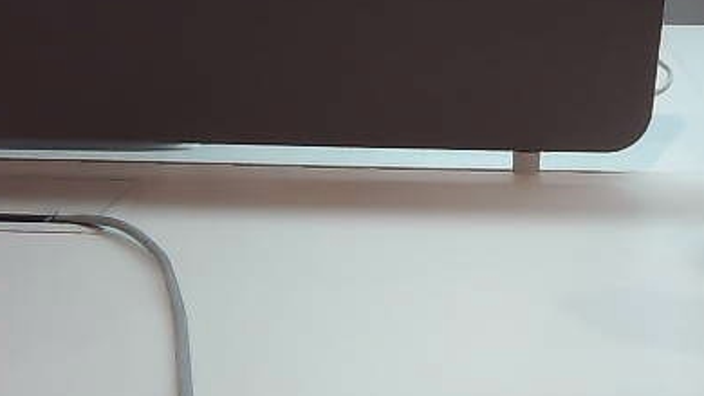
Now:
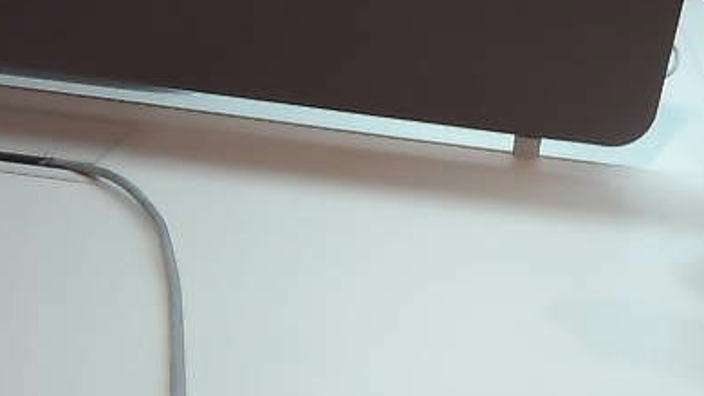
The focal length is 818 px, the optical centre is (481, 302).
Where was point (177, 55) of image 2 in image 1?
[174, 107]
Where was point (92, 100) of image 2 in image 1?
[95, 162]
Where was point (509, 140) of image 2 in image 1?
[508, 157]
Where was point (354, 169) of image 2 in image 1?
[355, 198]
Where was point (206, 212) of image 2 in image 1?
[210, 248]
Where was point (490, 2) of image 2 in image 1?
[473, 20]
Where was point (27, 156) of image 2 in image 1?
[31, 215]
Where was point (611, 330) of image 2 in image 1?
[626, 316]
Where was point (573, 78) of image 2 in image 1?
[564, 86]
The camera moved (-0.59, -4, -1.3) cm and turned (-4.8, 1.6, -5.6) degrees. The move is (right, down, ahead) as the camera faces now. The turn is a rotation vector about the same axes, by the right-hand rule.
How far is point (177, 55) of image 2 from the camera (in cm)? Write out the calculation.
In image 1: (174, 107)
Lens distortion: small
Corrected for the turn = (174, 107) rotated by (4.8, -1.6, 5.6) degrees = (164, -1)
Parallax in y = -1 - 55 = -56 px
Pixels from centre = -1 - 302 = -303 px
Depth = (focal length * move down - pixels from centre * move ahead) / parallax = (818 * (-4) - (-303) * (-1.3)) / (-56) = (-3272 - 393.9) / (-56) = -3665.9 / (-56) = 65.5 cm
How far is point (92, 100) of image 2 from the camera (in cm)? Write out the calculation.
In image 1: (95, 162)
Lens distortion: small
Corrected for the turn = (95, 162) rotated by (4.8, -1.6, 5.6) degrees = (78, 48)
Parallax in y = 48 - 100 = -52 px
Pixels from centre = 48 - 302 = -254 px
Depth = (focal length * move down - pixels from centre * move ahead) / parallax = (818 * (-4) - (-254) * (-1.3)) / (-52) = (-3272 - 330.2) / (-52) = -3602.2 / (-52) = 69.3 cm
